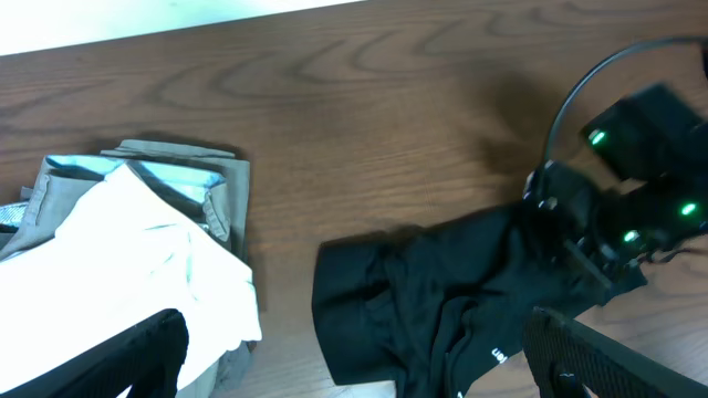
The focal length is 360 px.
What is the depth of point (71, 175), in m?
0.367
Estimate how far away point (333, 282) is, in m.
0.457
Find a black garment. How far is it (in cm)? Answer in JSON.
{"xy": [424, 303], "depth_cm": 44.2}
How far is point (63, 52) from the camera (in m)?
0.487
